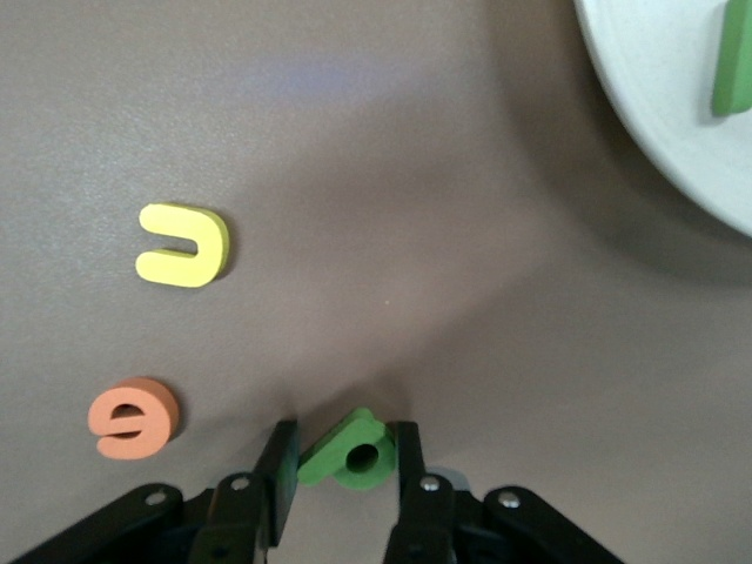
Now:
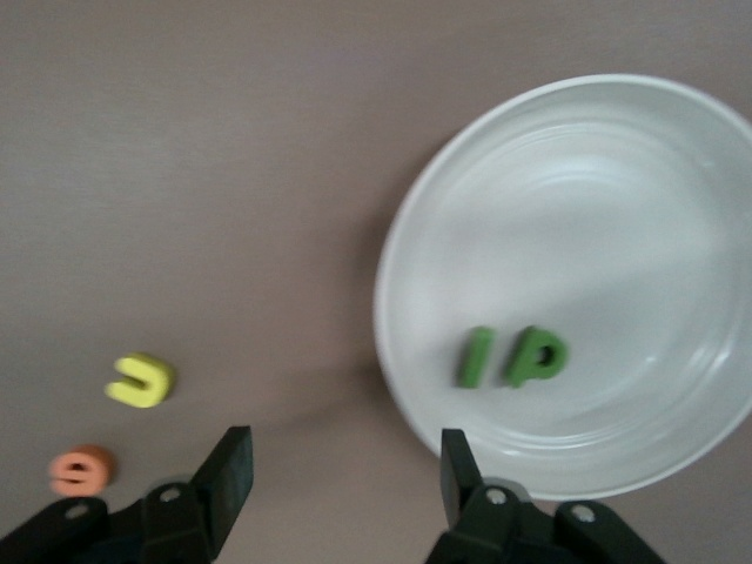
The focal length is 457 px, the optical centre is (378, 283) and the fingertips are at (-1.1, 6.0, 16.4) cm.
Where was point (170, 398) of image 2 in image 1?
[232, 267]
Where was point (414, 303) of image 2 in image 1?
out of view
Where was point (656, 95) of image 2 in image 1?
out of view
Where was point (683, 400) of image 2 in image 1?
out of view
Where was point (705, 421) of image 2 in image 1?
out of view
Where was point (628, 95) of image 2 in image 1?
out of view
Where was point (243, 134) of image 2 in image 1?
out of view
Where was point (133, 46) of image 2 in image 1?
out of view
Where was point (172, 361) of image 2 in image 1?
[223, 204]
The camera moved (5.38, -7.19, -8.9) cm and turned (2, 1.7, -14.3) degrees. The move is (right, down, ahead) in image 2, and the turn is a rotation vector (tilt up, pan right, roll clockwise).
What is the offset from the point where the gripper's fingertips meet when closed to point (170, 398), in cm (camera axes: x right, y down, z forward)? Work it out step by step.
Same point in image 1: (232, 267)
Lens distortion: small
Corrected for the turn = (232, 267) rotated by (-2, -1.7, 14.3) degrees = (224, 245)
Disparity in y = 245 - 398 = -153 px
Pixels from centre = 245 - 283 = -38 px
Depth = (focal length * move down - pixels from centre * move ahead) / disparity = (457 * (-7.19) - (-38) * (-8.9)) / (-153) = (-3285.83 - 338.2) / (-153) = -3624.03 / (-153) = 23.7 cm
Right of the camera = (x - centre x) * depth / focal length = (170 - 378) * 23.7 / 457 = -10.8 cm
Down from the camera = (y - centre y) * depth / focal length = (398 - 283) * 23.7 / 457 = 6.0 cm
From the fingertips = (right, down, depth) - fingertips = (-10.8, 6.0, 23.7) - (-1.1, 6.0, 16.4) = (-9.7, 0.0, 7.3) cm
Between the fingers? no
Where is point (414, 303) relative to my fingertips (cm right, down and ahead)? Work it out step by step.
Same point in image 1: out of view, so can't triangulate
Depth: about 21.6 cm
Right of the camera = (x - centre x) * depth / focal length = (414 - 378) * 21.6 / 457 = 1.7 cm
Down from the camera = (y - centre y) * depth / focal length = (303 - 283) * 21.6 / 457 = 0.9 cm
From the fingertips = (right, down, depth) - fingertips = (1.7, 0.9, 21.6) - (-1.1, 6.0, 16.4) = (2.8, -5.1, 5.2) cm
Between the fingers? no
